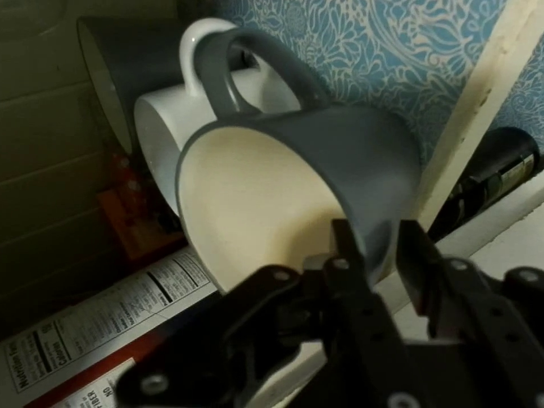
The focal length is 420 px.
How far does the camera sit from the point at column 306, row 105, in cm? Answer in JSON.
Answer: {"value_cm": 22.1}
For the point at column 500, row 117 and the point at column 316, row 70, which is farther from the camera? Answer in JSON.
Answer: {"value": "point at column 500, row 117"}
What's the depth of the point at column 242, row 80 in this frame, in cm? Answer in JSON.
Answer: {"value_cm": 25.5}
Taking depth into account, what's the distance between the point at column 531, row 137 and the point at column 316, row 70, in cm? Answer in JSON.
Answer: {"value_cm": 32.3}
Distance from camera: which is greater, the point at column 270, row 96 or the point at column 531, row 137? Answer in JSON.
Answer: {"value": "point at column 531, row 137"}
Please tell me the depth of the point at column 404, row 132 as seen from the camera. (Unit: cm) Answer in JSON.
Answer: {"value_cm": 21.2}
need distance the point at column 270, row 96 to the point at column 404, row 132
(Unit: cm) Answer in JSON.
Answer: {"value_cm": 8.8}
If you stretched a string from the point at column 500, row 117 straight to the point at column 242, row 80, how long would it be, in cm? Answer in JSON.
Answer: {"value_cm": 36.2}
